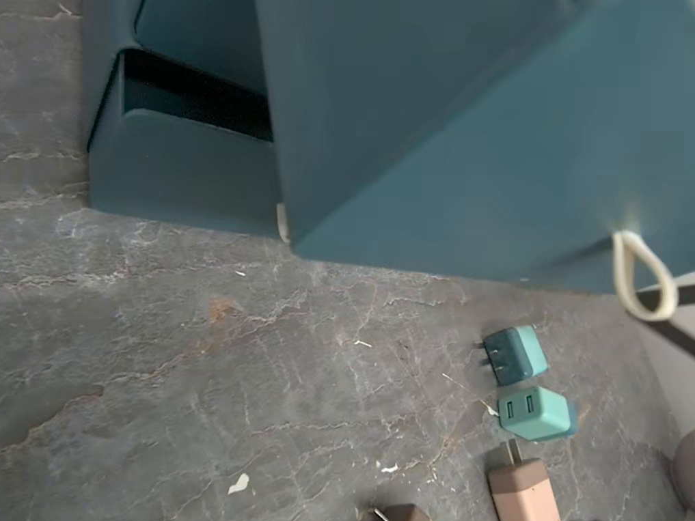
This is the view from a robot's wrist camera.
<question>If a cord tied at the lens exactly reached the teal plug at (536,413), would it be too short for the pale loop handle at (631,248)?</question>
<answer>No.</answer>
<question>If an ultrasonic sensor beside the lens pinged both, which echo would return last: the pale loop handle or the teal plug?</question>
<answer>The teal plug.</answer>
